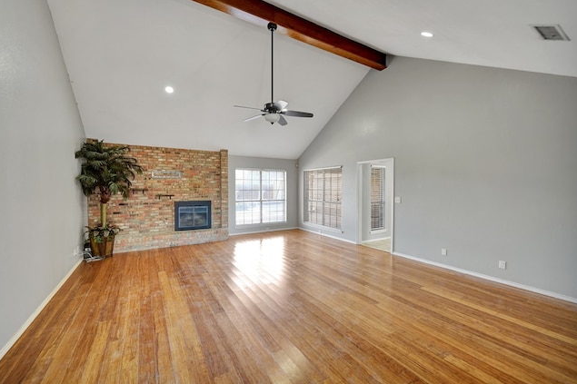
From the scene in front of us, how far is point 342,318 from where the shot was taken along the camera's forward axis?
9.33 feet

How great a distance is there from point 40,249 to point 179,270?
1.93 m

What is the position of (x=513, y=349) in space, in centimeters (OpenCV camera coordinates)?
(209, 145, 231)

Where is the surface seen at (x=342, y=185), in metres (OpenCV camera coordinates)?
(1.49, -0.17, 6.91)

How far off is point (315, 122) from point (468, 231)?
4.50m

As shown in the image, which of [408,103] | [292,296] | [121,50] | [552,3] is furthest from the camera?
[408,103]

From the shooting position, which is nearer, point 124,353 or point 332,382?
point 332,382

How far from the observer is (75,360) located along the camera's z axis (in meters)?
2.16

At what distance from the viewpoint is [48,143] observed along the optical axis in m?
3.34

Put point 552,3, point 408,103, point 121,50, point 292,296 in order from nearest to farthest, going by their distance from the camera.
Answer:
1. point 552,3
2. point 292,296
3. point 121,50
4. point 408,103

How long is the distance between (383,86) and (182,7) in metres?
4.19

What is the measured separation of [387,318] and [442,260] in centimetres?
247

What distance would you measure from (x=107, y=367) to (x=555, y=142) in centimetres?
568

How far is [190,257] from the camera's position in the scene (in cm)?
536

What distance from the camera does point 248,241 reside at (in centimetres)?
674

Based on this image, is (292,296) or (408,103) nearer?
(292,296)

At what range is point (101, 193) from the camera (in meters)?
5.42

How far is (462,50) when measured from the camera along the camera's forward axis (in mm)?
3365

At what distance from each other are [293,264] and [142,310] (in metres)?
2.54

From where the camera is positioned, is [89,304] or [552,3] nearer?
[552,3]

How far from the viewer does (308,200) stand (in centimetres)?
840

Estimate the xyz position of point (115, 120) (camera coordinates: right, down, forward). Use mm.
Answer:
(-3709, -1543, 5400)

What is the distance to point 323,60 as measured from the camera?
531 centimetres
